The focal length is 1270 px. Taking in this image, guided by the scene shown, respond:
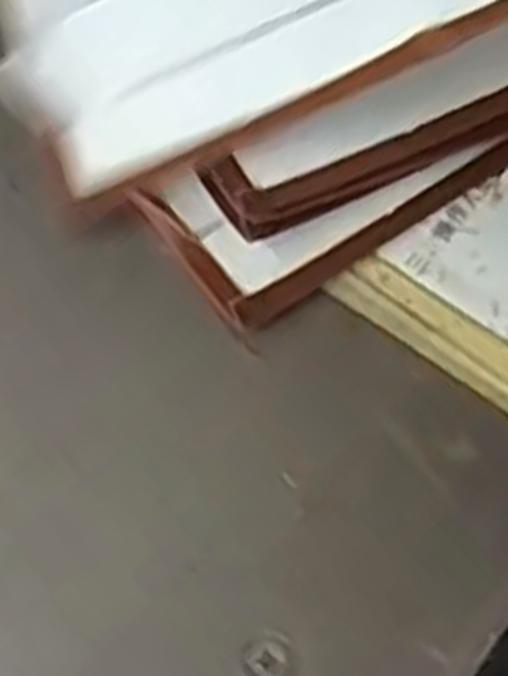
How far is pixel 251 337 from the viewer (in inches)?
14.16

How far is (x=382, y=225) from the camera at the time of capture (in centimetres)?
37.7

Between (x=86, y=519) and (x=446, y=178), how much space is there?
0.145m

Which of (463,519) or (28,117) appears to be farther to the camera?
(28,117)

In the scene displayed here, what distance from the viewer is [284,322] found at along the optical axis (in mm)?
363

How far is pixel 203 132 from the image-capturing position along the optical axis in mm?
373

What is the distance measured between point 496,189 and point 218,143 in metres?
0.086

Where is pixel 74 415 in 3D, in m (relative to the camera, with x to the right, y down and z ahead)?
(-0.049, 0.021, 0.353)

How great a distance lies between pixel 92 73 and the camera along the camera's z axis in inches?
15.14

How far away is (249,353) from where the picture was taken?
1.178ft

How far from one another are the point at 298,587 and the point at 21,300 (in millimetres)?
111

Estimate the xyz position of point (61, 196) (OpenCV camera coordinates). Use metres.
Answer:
(-0.057, -0.042, 0.373)

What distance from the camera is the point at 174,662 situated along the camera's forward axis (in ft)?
1.075

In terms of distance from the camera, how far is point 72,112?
381 millimetres

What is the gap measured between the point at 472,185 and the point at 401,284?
0.041 meters

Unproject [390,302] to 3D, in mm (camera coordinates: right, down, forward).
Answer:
(40, -10, 368)

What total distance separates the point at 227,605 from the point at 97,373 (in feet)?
0.238

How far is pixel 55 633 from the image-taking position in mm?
331
